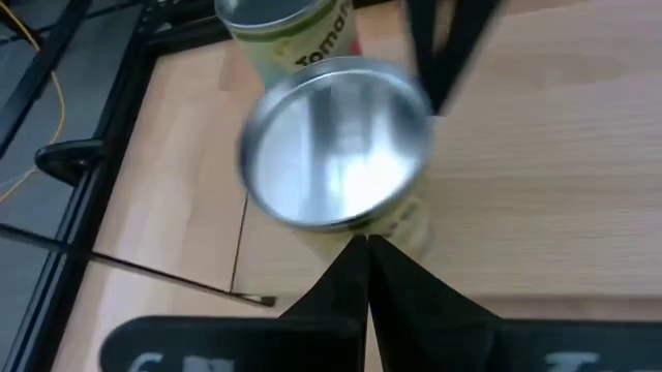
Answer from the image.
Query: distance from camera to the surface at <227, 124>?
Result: Somewhere near 334 mm.
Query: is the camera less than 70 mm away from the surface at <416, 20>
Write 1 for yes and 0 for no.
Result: 0
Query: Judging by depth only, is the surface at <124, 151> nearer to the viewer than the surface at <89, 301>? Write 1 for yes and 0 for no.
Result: 0
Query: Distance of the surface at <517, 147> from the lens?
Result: It's 196 mm away.
